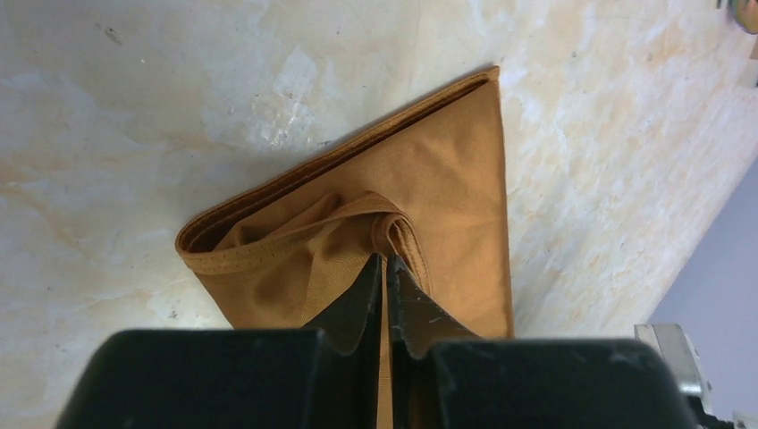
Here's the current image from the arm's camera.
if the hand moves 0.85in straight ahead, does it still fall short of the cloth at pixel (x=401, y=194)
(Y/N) Y
